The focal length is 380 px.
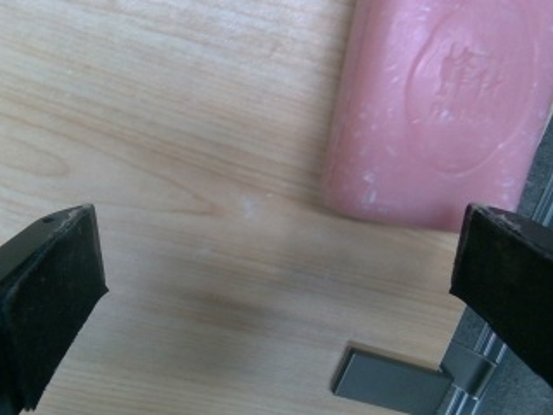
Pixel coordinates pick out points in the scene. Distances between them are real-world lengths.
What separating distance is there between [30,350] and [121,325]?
7.3 centimetres

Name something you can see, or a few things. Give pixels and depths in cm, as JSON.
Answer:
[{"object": "soap", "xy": [451, 104], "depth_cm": 9.4}, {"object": "worktop", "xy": [106, 111], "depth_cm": 10.8}]

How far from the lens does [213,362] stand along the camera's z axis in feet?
0.450

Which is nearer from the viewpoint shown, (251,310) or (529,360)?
(529,360)

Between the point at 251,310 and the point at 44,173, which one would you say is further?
the point at 251,310

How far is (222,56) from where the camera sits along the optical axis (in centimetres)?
10.8

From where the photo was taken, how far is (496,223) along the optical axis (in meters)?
0.080

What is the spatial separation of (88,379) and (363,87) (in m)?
0.135

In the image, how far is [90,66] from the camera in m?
0.105

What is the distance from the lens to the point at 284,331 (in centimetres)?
13.6

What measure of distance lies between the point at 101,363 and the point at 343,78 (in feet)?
0.415

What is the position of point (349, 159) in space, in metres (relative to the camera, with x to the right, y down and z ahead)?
(0.019, -0.012, 0.100)

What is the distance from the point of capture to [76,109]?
10.7 centimetres

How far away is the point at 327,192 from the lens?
10.9 centimetres

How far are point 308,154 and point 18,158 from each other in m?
0.089

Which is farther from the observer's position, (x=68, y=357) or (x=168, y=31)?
(x=68, y=357)

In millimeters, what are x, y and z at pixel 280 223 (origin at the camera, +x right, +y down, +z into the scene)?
(1, 5, 124)

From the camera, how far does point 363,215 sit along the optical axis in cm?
10.4
